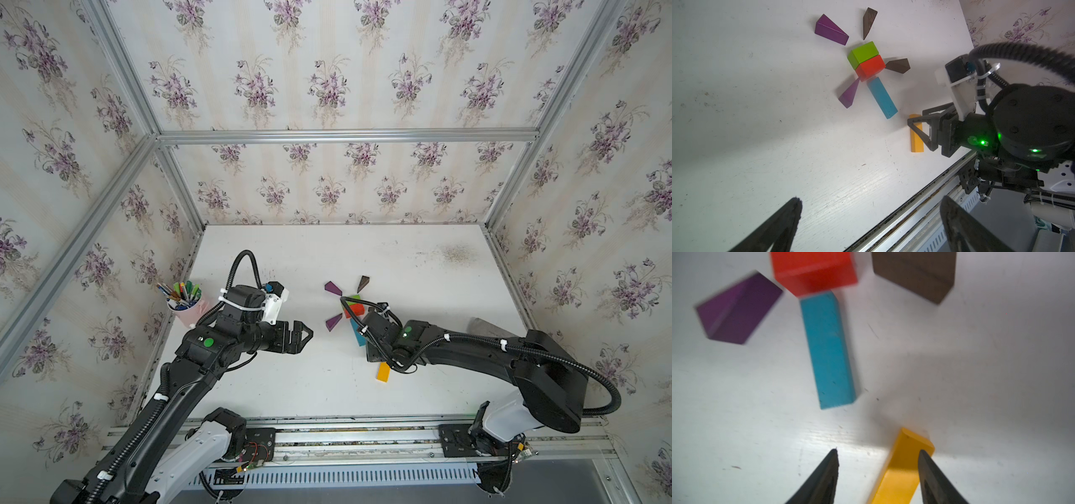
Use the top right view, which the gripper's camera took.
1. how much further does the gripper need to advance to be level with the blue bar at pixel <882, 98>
25.0cm
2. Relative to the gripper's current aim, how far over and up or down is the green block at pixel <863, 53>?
left: 1.5cm / up: 7.7cm
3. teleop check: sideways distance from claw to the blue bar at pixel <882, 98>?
right: 2.6cm
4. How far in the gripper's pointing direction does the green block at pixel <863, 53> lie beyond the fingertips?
26.7cm
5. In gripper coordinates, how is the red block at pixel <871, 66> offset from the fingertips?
right: 0.1cm / up: 5.4cm / forward: 25.9cm
